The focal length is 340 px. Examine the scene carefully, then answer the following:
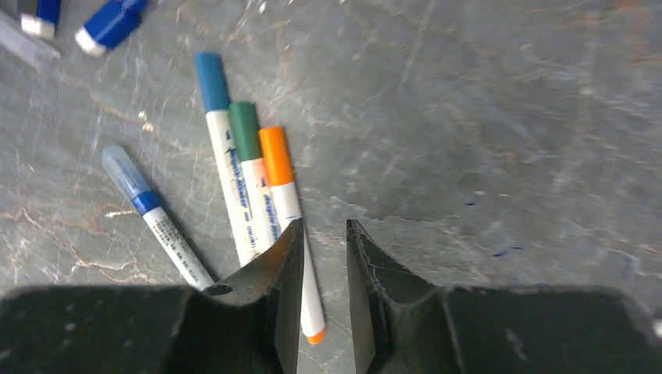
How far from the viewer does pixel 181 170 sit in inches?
7.55

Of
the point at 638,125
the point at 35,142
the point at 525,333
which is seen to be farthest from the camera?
the point at 35,142

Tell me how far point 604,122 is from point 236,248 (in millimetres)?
202

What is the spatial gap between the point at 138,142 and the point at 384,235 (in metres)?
0.149

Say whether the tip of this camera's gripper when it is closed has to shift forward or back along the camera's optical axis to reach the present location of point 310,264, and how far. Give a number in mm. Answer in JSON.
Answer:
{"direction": "forward", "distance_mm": 40}

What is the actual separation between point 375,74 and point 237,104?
7.2 cm

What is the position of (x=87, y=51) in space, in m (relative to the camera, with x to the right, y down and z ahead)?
(-0.135, -0.076, 0.187)

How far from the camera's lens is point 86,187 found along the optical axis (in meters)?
0.201

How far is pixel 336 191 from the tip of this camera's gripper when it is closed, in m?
0.037

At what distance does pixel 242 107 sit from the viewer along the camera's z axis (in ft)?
0.570

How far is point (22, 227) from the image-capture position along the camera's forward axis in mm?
211

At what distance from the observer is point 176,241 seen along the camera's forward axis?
0.622ft

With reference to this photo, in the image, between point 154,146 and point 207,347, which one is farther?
point 154,146

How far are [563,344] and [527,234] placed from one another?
166 millimetres

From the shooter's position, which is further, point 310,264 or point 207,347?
point 310,264

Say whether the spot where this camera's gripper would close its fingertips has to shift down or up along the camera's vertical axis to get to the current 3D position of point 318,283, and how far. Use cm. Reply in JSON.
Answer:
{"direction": "down", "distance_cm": 3.8}

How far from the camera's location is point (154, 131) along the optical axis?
19.0 cm

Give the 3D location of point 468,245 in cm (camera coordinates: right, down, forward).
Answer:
(7.4, 3.1, 18.0)

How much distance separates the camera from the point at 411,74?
0.169 m

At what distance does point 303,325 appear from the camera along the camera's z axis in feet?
0.622

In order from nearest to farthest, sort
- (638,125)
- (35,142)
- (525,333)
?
1. (525,333)
2. (638,125)
3. (35,142)

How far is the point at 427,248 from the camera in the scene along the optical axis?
18.3 centimetres

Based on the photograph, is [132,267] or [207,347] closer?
[207,347]

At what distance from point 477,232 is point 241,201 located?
0.127 meters

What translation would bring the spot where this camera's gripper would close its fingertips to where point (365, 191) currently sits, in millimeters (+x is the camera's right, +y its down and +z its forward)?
(21, -15, 32)

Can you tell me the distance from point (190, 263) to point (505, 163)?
178 millimetres

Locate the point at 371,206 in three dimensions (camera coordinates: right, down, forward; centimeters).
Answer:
(2.3, 1.0, 18.2)
